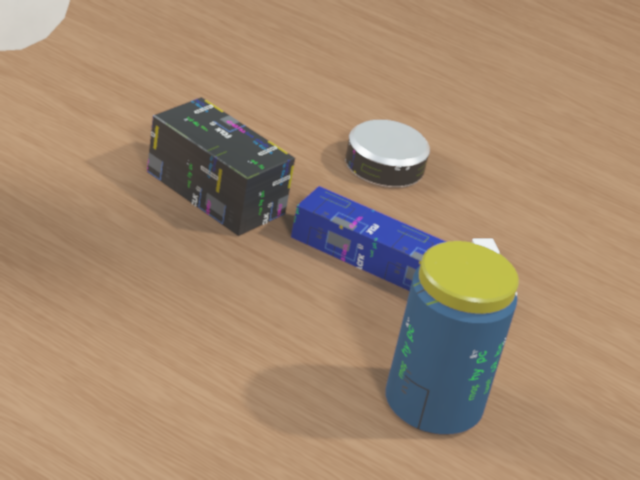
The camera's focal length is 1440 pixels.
Give the depth of the box at [361, 236] relative to the camera. Roughly is fine. Approx. 1.3 m.
How far is point [325, 350] from me, looking through this camera? Roughly is fine. Approx. 1.3 m.
Tell me how far it is between the jar at [452, 337] and the can at [387, 153]. Roughly is fine. Approx. 0.4 m.
How much distance separates the camera from point [438, 333]? Roughly is fine. Approx. 1.1 m.
Can you tell if the can at [387, 153] is more than 3 m away from the camera? Yes or no? No.
